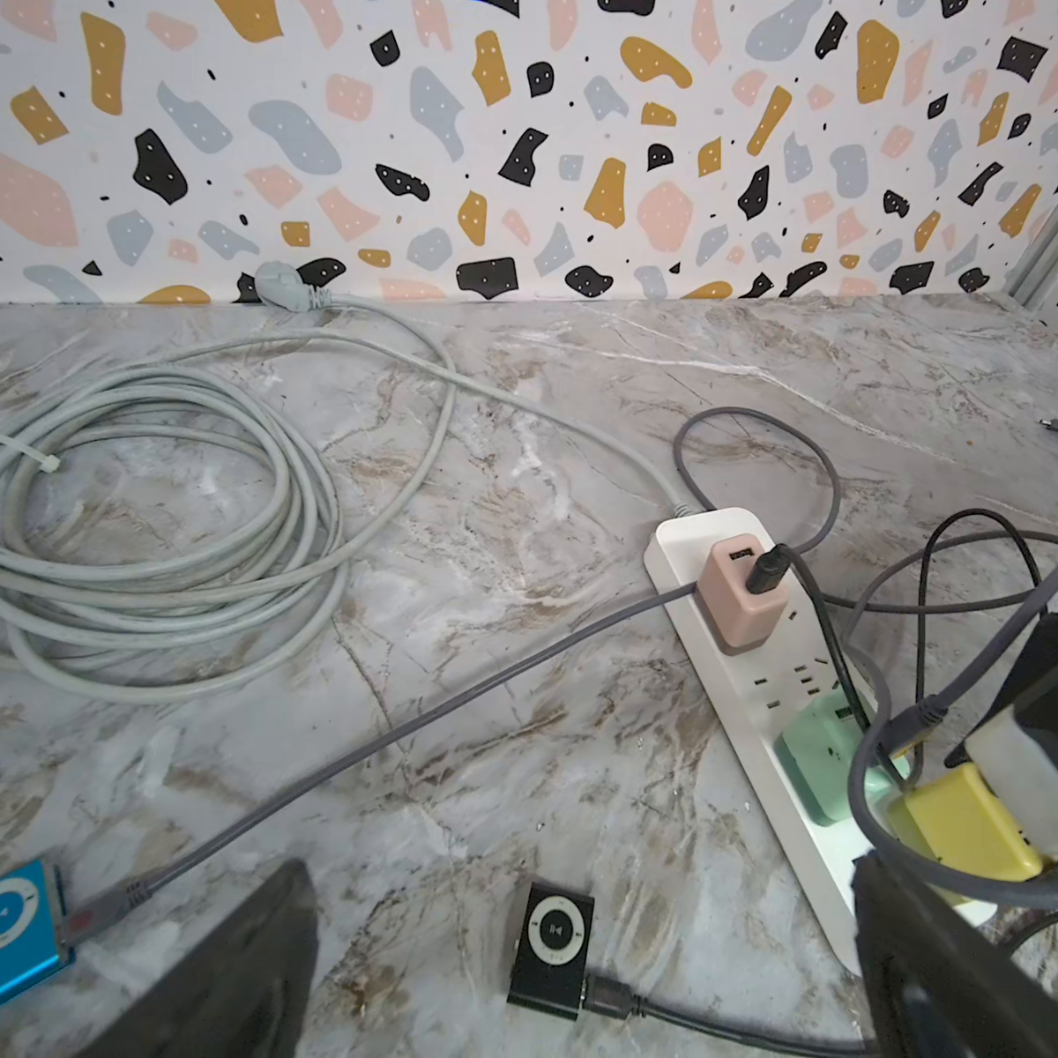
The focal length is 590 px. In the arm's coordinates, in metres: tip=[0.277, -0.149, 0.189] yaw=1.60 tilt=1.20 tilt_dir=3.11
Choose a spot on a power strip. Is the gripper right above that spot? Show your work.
Power strip: pixel (745, 706)
Going straight down, the gripper lands at: (505, 1020)
Offset right in the picture ≈ 0.107 m
Offset up in the picture ≈ 0.117 m
Picture right, in the arm's axes = (cos(yaw), sin(yaw)) = (cos(1.60), sin(1.60)) = (-0.029, 1.000)
Picture up, in the arm's axes = (-sin(yaw), cos(yaw)) = (-1.000, -0.029)
Move = offset right · picture right + offset up · picture up = 0.107 · (-0.029, 1.000) + 0.117 · (-1.000, -0.029) = (-0.120, 0.104) m
New position = tip + move = (0.277, -0.149) + (-0.120, 0.104) = (0.157, -0.045) m
Distance to move = √((-0.120)² + 0.104²) = 0.159 m
Lined up (within 0.02 m)? 0.159 ≥ 0.02, so no
